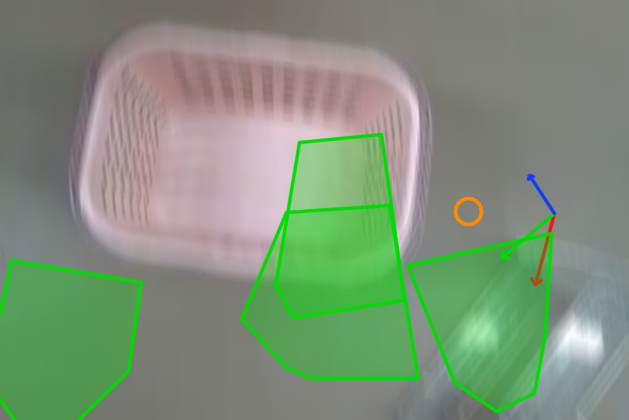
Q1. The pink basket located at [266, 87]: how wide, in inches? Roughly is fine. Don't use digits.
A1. Eight inches.

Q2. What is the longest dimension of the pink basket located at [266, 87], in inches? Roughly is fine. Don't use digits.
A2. Twelve inches.

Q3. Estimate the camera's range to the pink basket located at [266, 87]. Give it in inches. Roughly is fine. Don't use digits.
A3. Twenty-three inches.

